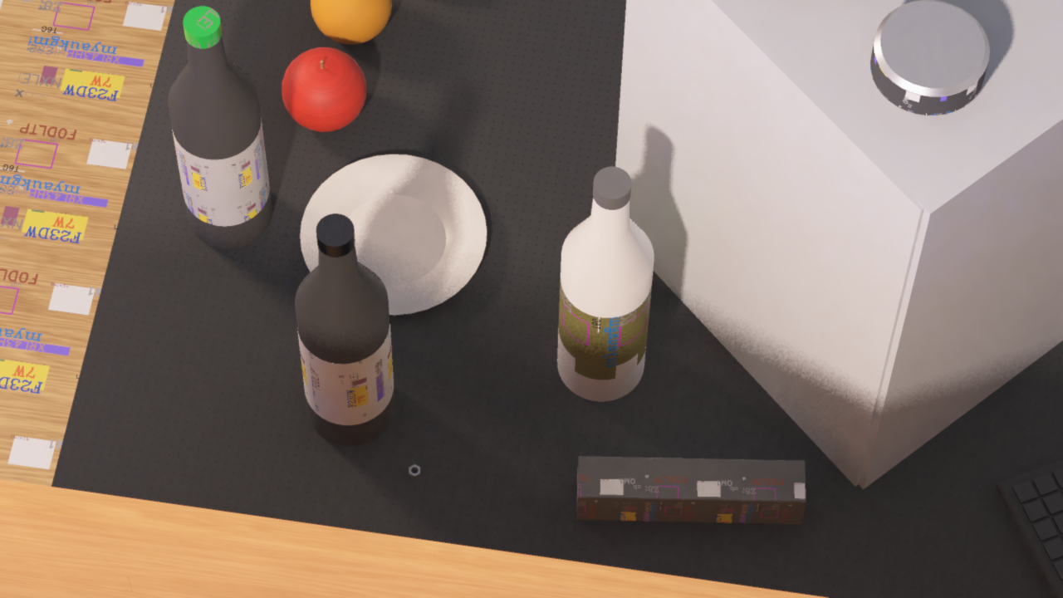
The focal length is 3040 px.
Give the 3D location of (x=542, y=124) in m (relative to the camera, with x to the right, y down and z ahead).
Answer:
(0.010, -0.160, 2.778)

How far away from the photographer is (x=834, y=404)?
8.327ft

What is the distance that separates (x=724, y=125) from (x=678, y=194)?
0.166 meters

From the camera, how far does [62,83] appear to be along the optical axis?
3.593m

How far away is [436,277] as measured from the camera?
2688 millimetres

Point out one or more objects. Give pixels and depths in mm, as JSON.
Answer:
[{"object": "can", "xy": [929, 57], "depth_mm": 2226}, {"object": "bottle", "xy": [218, 139], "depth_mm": 2553}]

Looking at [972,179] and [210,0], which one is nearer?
[972,179]

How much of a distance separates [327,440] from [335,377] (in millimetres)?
126

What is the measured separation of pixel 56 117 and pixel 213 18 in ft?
3.745

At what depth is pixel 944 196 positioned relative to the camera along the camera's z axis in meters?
2.208

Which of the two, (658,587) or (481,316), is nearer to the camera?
(658,587)

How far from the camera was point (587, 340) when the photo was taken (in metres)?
2.550

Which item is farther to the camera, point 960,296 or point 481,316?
point 481,316

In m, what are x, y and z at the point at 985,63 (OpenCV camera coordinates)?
(0.332, -0.172, 2.227)

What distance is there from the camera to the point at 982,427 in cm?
263.1

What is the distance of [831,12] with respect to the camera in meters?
2.287

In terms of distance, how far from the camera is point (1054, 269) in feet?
8.211

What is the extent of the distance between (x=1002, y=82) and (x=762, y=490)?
1.513ft
